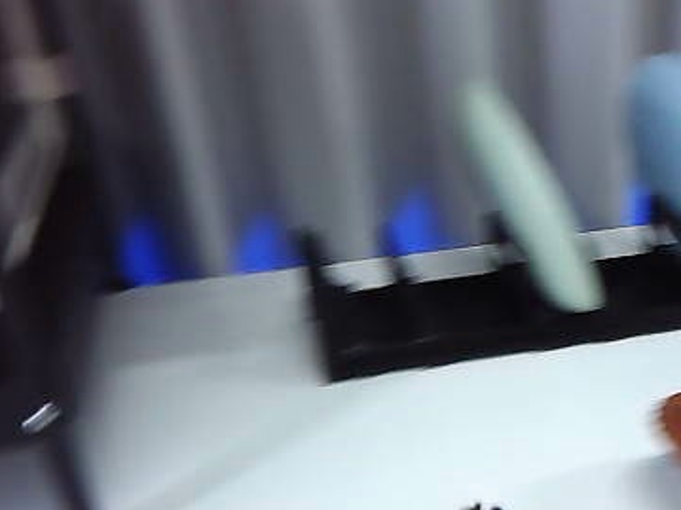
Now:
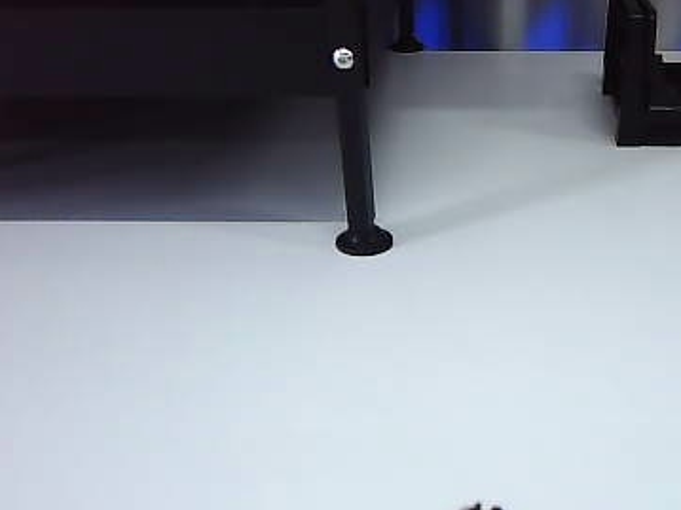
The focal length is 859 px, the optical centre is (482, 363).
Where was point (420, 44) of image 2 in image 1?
[131, 280]
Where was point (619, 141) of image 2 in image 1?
[330, 375]
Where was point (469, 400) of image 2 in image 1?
out of view
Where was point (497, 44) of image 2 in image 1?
[207, 271]
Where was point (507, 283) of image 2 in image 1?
out of view
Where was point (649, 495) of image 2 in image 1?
out of view
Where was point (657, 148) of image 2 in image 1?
[359, 379]
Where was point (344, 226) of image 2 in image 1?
out of view
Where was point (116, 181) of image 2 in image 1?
out of view
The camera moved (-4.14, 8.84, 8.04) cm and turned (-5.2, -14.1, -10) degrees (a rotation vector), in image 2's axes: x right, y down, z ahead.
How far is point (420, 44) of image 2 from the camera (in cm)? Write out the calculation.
Same point in image 1: (131, 280)
Lens distortion: small
With the camera's turn undone = (131, 280) rotated by (5.2, 14.1, 10) degrees = (380, 169)
Shift in y = 169 − 44 = 125 px
Pixels from centre = 169 − 363 = -194 px
Depth = (focal length × move down − pixels from centre × move ahead) ÷ shift = (859 × 8.84 − (-194) × 8.04) ÷ 125 = (7593.56 − (-1559.76)) ÷ 125 = 9153.32 ÷ 125 = 73.2 cm
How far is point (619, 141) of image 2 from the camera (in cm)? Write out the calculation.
Same point in image 1: (330, 375)
Lens distortion: small
With the camera's turn undone = (330, 375) rotated by (5.2, 14.1, 10) degrees = (549, 289)
Shift in y = 289 − 141 = 148 px
Pixels from centre = 289 − 363 = -74 px
Depth = (focal length × move down − pixels from centre × move ahead) ÷ shift = (859 × 8.84 − (-74) × 8.04) ÷ 148 = (7593.56 − (-594.96)) ÷ 148 = 8188.52 ÷ 148 = 55.3 cm
